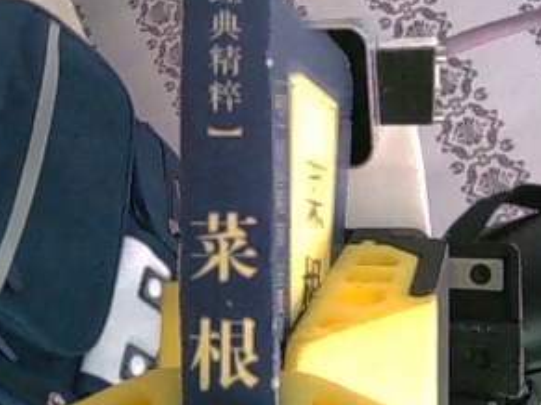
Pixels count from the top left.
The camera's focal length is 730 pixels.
- Guess how far the surface at x=333, y=333 is from the lens. Measure in centimeters. Answer in a sentence.
- That's 14.1cm.
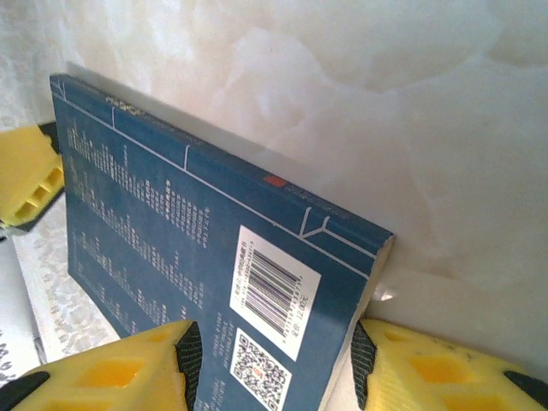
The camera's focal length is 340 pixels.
- Guess how far the surface at x=244, y=300 is from the lens. Measure in centimeters. Answer in a sentence.
- That's 11.1cm.
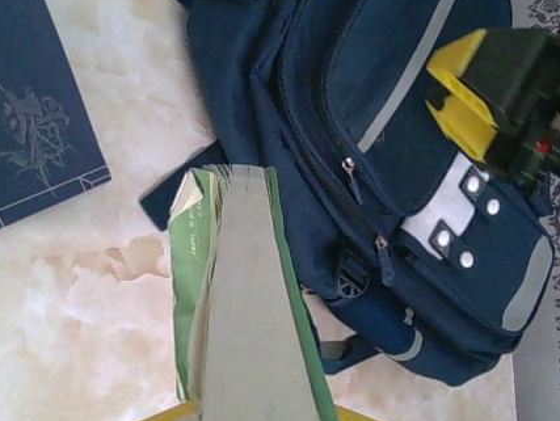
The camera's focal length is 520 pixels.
- Guess how far the surface at x=121, y=79 is from the lens. Measure in centimeters. Answer in a sentence.
- That's 32.2cm.
